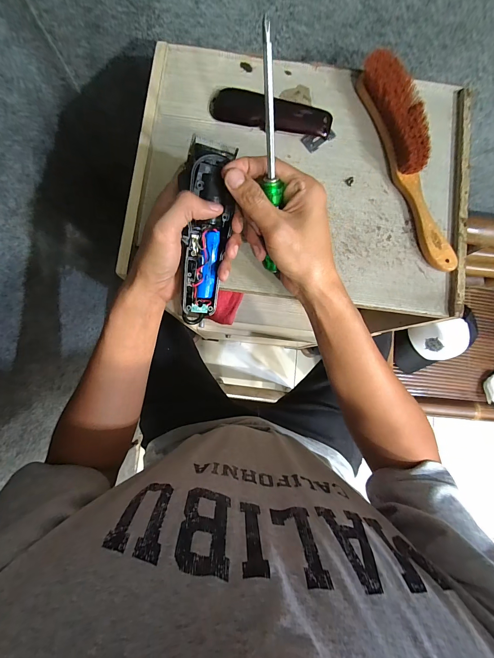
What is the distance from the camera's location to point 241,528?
0.775 ft

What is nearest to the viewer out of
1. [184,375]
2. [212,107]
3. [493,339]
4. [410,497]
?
[410,497]

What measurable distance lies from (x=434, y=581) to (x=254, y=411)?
0.419 metres

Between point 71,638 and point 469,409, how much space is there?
1.076 metres

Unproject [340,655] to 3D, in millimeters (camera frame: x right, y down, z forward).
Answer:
(52, 181, 161)

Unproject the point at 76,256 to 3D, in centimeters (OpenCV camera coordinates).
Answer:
(-35.6, -15.2, 60.7)

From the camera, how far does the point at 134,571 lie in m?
0.191

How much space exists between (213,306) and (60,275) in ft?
1.358

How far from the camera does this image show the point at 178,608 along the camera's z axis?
0.572 ft

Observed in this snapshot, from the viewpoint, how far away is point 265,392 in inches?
42.98

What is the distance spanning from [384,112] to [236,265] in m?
0.249

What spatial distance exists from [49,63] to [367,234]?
538 mm

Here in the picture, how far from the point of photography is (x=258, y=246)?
0.947ft

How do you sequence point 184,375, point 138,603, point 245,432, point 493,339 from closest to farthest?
point 138,603
point 245,432
point 184,375
point 493,339

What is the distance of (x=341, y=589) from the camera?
0.198 metres

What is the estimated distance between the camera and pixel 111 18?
0.374 meters

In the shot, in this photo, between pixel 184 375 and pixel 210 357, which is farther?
pixel 210 357

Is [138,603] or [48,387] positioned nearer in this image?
[138,603]

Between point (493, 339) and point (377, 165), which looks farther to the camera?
point (493, 339)

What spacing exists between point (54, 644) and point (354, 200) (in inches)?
17.62

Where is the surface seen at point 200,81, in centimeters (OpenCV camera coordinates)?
(-5.8, -30.9, 36.4)

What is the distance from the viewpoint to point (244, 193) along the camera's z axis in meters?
0.257

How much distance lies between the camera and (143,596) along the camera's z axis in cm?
17.9
